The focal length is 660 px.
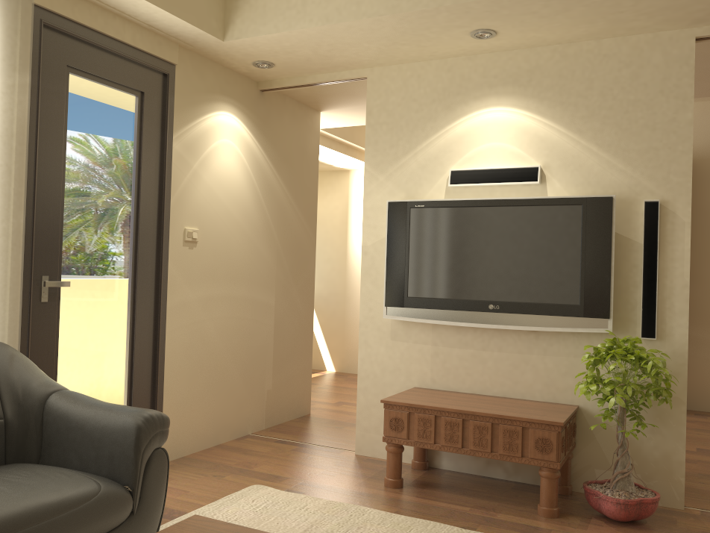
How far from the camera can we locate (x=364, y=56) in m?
4.23

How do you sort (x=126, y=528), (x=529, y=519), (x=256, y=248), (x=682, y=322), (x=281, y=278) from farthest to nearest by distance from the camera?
(x=281, y=278) → (x=256, y=248) → (x=682, y=322) → (x=529, y=519) → (x=126, y=528)

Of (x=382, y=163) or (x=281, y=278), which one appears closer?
(x=382, y=163)

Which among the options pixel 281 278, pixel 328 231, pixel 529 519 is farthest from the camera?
pixel 328 231

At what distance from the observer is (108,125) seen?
3.70 m

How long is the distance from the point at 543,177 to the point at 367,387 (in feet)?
5.77

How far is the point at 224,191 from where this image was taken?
179 inches

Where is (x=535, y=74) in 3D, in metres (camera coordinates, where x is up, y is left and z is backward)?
(1.15, -1.08, -3.97)

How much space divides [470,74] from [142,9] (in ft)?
6.48

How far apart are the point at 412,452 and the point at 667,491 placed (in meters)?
1.47

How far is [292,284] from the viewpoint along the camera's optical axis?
5380 mm

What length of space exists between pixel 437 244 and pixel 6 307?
2.39 m

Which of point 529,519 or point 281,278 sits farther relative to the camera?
point 281,278

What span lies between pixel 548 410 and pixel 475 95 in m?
1.95

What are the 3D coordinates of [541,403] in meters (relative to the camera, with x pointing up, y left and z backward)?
(-0.79, -1.08, -3.83)

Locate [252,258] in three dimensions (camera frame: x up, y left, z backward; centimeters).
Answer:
(6, 76, -487)

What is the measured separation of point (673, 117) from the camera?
11.9 ft

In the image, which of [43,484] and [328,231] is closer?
[43,484]

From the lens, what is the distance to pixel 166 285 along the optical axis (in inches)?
160

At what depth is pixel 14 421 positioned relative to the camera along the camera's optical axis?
2656mm

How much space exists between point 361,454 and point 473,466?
2.53 feet

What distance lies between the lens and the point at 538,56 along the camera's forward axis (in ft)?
13.0

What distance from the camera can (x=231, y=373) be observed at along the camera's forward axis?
4679mm
